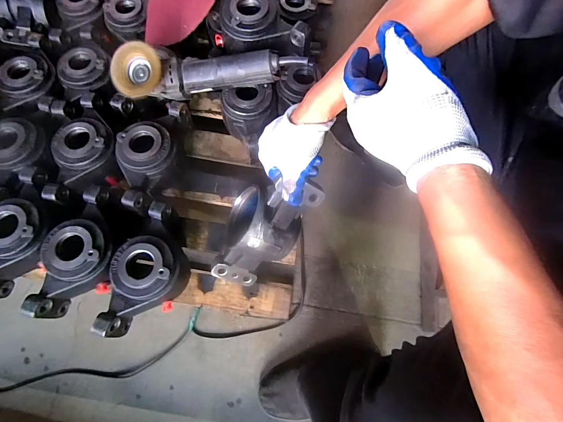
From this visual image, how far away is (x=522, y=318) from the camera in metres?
0.179

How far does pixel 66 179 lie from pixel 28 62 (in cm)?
27.9

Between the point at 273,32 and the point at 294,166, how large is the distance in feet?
1.001

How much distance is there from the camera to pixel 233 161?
26.40 inches

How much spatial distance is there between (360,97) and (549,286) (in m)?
0.183

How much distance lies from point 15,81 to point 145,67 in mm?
281

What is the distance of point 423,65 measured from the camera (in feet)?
0.719

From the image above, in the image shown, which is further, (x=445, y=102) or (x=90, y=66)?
(x=90, y=66)

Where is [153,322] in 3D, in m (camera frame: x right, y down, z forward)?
(-0.272, 0.237, 0.652)

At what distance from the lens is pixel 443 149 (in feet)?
0.670

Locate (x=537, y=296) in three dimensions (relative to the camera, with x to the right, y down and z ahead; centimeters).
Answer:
(14.8, 4.9, 18.1)

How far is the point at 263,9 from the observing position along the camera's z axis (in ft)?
1.834

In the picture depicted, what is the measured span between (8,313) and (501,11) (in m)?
0.945

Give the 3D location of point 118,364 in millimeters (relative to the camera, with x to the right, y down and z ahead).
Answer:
(-331, 312, 623)

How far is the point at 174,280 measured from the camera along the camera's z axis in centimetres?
51.3

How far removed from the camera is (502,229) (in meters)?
0.195

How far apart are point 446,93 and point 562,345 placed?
164 millimetres

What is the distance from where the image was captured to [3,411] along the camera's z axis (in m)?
0.592

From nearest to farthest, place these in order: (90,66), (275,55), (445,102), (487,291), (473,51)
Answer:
(487,291) < (445,102) < (473,51) < (275,55) < (90,66)

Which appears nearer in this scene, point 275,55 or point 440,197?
point 440,197

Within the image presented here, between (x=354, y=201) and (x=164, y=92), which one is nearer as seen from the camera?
(x=164, y=92)

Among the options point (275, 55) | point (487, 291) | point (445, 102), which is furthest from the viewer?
point (275, 55)

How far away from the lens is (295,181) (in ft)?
1.401
